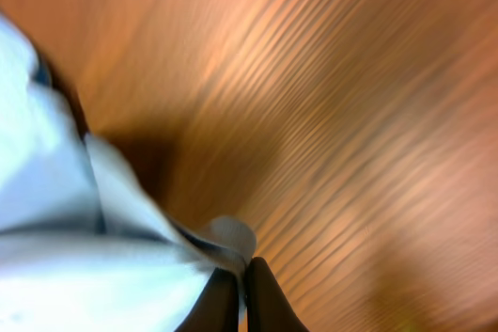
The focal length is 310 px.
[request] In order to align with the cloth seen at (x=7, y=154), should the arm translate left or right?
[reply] Left
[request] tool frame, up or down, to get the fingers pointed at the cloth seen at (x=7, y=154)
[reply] Down
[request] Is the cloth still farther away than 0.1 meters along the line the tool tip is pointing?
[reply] Yes
